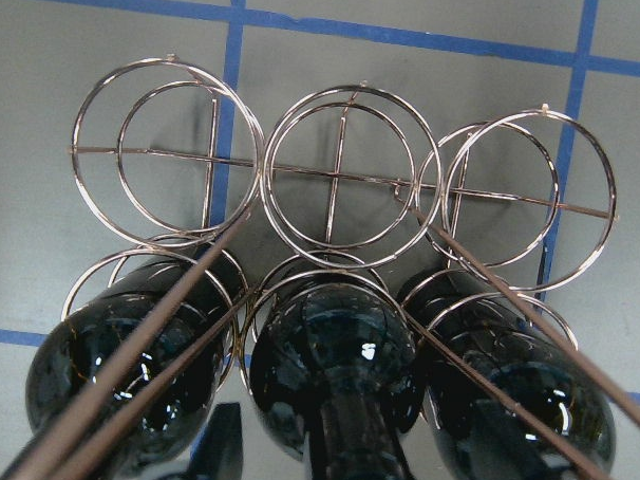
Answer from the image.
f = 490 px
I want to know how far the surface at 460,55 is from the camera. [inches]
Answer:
13.0 inches
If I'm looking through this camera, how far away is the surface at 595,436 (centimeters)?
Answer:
18.0 centimeters
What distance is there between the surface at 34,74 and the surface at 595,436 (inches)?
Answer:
14.7 inches
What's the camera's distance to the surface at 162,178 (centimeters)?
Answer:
33.7 centimeters
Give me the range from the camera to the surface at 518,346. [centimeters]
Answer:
20.8 centimeters
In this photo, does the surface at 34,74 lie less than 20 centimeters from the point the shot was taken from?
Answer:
no
